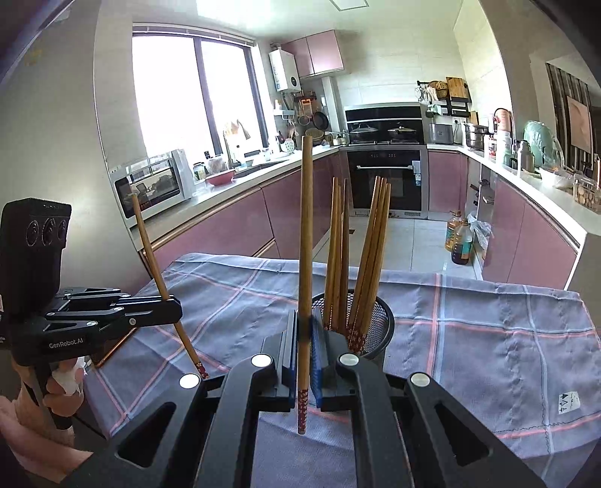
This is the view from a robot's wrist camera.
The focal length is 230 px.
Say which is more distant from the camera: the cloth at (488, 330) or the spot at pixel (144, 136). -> The spot at pixel (144, 136).
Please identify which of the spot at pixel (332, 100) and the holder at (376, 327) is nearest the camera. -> The holder at (376, 327).
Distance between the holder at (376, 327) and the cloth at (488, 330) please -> 18.4 centimetres.
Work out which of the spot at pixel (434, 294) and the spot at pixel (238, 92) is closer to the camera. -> The spot at pixel (434, 294).
